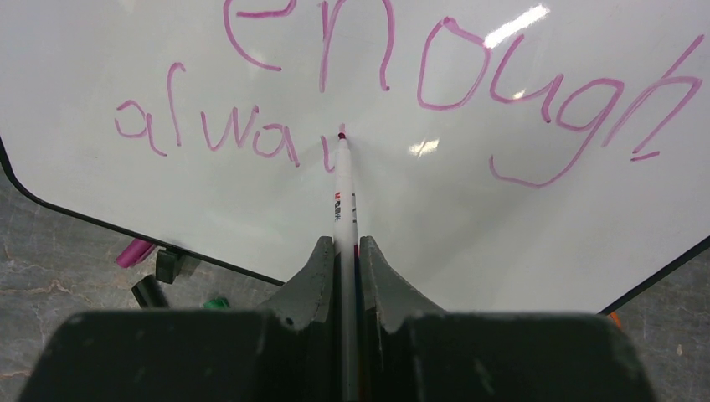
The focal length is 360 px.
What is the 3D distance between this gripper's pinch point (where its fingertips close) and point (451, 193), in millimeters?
78

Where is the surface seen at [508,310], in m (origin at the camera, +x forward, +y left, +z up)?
(0.252, -0.109, -0.076)

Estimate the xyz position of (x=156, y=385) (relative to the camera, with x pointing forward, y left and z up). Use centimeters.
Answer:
(3.0, 1.7, -1.5)

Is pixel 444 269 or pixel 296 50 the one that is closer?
pixel 296 50

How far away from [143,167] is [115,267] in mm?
106

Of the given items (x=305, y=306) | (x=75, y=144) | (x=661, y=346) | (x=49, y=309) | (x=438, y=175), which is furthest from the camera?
(x=661, y=346)

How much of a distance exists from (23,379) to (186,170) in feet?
0.692

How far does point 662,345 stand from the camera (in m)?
0.348

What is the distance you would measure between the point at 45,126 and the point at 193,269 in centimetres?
13.6

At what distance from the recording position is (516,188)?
0.191 m

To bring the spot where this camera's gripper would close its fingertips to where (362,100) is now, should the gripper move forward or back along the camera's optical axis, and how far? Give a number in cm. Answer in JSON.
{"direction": "forward", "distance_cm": 2.8}

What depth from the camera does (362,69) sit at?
168 millimetres

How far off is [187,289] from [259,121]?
0.551ft

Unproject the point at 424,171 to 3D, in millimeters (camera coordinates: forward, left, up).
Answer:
(195, -38, 17)

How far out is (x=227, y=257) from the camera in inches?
10.55

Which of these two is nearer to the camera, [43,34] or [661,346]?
[43,34]

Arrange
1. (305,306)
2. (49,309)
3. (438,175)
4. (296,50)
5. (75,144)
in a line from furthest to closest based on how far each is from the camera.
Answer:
(49,309) > (75,144) > (438,175) > (296,50) > (305,306)

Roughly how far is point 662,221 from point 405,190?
13.4 cm

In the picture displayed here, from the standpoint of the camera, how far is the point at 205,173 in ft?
0.731

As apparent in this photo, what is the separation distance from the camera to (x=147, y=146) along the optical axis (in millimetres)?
217

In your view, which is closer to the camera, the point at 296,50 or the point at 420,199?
the point at 296,50

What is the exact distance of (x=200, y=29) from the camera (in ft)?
0.554

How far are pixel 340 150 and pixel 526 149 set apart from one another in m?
0.092

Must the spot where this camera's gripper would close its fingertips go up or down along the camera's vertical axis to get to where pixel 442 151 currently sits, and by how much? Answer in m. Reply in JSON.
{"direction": "up", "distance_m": 0.043}

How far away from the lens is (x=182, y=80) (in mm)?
187

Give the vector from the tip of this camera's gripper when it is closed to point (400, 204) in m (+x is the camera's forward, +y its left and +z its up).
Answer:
(0.062, -0.029, 0.016)

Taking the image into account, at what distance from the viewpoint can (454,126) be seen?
0.582 feet
